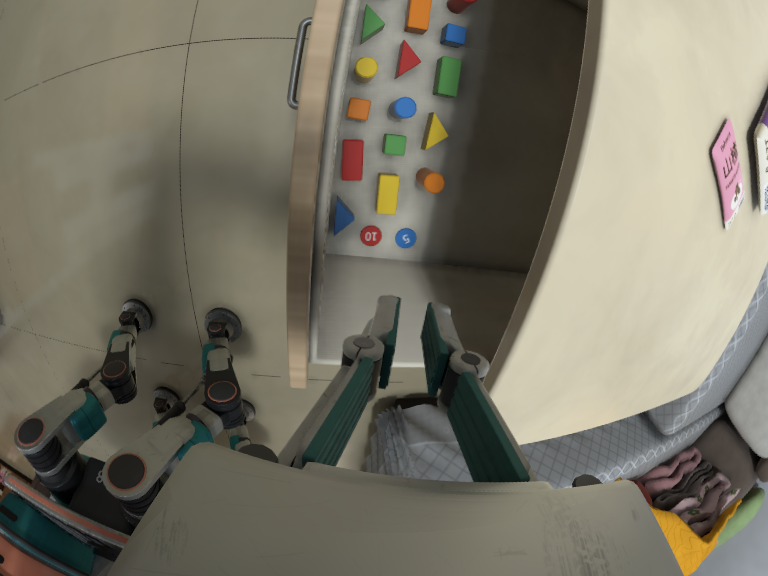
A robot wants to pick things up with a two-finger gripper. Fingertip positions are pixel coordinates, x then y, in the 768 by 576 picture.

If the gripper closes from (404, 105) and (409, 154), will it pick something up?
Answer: No

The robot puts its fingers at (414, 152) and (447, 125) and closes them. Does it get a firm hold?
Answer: Yes

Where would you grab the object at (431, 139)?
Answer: [[418, 128], [449, 136]]

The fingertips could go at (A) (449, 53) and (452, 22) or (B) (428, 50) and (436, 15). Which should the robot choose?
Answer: A

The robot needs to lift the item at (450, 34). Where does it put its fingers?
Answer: [[433, 33], [466, 42]]

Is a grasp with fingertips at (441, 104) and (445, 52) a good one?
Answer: Yes

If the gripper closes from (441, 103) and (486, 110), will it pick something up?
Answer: No

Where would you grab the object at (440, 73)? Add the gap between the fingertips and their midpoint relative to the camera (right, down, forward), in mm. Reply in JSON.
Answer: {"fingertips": [[427, 74], [460, 82]], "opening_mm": 52, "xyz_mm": [89, -308, 382]}

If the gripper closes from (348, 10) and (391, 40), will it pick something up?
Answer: Yes

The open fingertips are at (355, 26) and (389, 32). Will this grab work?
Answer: Yes

